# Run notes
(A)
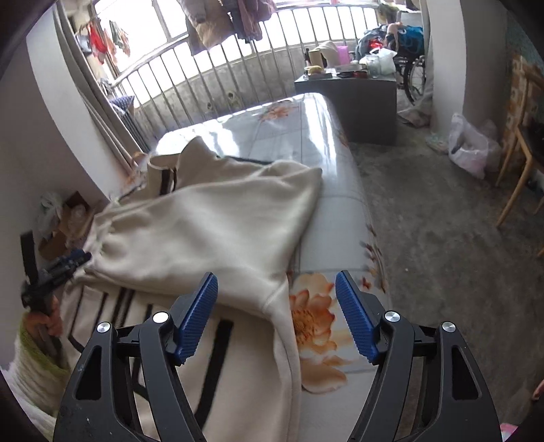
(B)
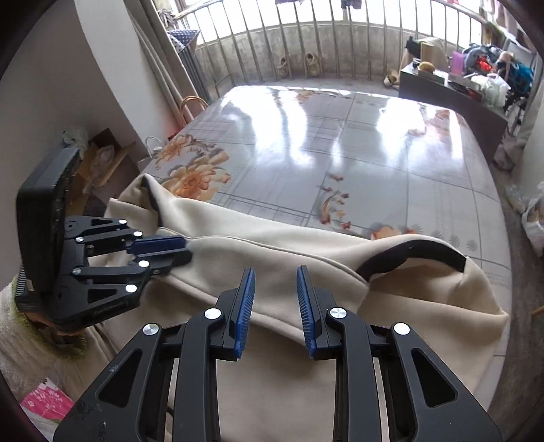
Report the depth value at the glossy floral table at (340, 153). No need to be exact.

approximately 10 in

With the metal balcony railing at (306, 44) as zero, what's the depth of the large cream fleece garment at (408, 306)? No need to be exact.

approximately -47 in

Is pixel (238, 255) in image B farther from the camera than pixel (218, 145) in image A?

no

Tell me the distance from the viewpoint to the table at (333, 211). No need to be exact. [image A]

approximately 10 in

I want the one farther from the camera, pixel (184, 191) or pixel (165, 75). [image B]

pixel (165, 75)

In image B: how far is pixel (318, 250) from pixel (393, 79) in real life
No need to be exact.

approximately 77 in

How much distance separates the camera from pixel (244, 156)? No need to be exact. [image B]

approximately 11 in

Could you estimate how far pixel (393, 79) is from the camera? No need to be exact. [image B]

approximately 50 in

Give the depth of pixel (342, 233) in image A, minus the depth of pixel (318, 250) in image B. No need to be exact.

3 in

